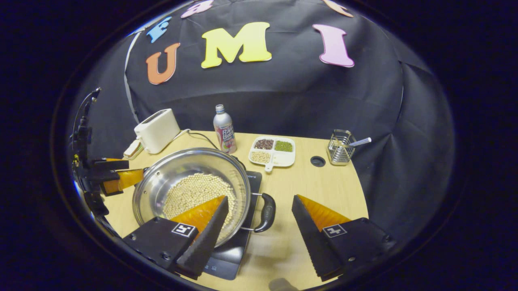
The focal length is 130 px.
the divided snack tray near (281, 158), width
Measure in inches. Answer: 6.3 in
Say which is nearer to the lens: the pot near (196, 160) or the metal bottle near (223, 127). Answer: the pot
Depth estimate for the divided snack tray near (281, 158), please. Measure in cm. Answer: 42.8 cm
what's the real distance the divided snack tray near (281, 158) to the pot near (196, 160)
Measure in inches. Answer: 10.4 in
